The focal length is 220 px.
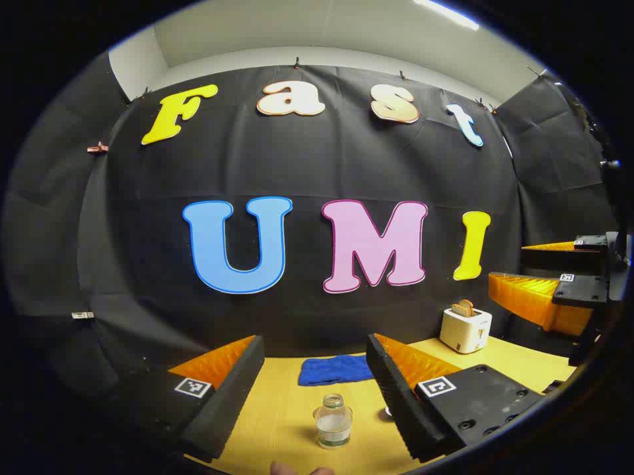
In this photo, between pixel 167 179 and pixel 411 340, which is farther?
pixel 411 340

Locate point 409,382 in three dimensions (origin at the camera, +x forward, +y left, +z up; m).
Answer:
(0.069, -0.043, -0.076)

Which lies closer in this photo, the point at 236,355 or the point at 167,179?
the point at 236,355

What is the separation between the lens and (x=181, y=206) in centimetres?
54.9

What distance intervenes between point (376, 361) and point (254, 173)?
1.935 feet

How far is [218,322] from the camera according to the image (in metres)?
0.584

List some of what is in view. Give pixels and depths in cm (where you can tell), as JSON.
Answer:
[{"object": "wooden table", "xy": [276, 422]}, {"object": "blue cloth", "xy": [335, 369], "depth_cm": 55.5}, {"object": "water bottle", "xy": [333, 420]}, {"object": "toaster", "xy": [465, 330], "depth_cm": 53.2}]

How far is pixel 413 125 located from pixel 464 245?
535 mm

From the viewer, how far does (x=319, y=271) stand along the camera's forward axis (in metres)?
0.601

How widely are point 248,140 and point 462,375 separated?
2.307 feet

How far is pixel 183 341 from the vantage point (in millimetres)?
573

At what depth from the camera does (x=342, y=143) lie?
59.4 centimetres

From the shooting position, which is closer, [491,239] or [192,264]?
[192,264]

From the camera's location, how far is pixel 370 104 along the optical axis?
604 mm

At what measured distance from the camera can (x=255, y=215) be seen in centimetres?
57.0

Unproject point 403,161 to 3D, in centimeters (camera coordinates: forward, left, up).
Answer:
(61.8, -28.4, 28.4)

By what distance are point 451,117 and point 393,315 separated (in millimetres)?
959

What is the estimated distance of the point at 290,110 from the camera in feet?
1.886
